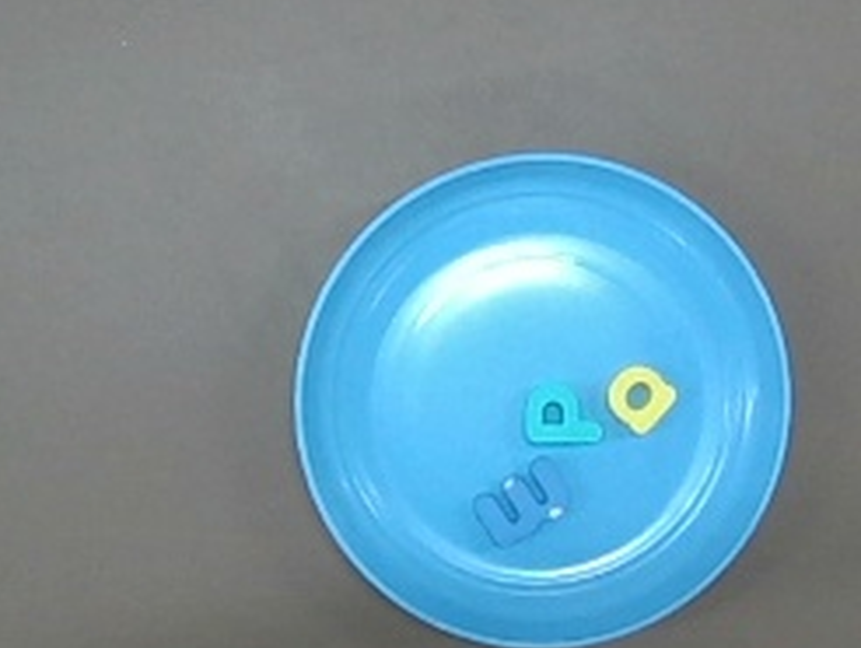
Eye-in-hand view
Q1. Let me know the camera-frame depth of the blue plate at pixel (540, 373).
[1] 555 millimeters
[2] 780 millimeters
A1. 1

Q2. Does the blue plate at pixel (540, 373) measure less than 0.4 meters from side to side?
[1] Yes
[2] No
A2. 1

